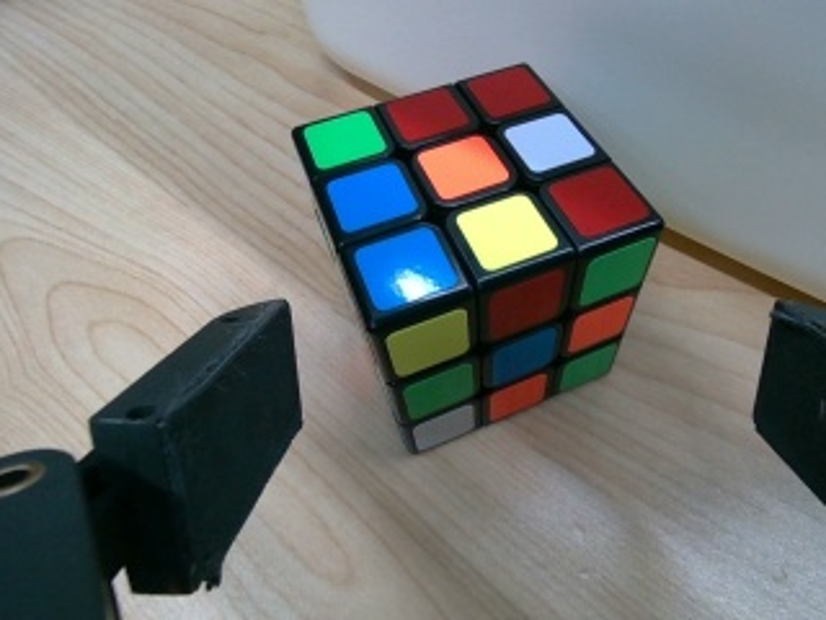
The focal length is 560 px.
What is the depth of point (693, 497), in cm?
12.9
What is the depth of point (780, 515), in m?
0.13
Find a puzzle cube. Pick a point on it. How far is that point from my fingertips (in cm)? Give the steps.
Where the fingertips would meet: at (525, 353), depth ≈ 11.2 cm
Puzzle cube: at (491, 226), depth ≈ 9.9 cm
Forward = object depth − fingertip depth = 9.9 − 11.2 = -1.3 cm
Right of the fingertips ≈ -0.7 cm
Down from the fingertips ≈ -2.3 cm
Total distance = √(forward² + right² + down²) = √((-1.3)² + (-0.7)² + (-2.3)²) = 2.7 cm
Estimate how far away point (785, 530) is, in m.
0.12
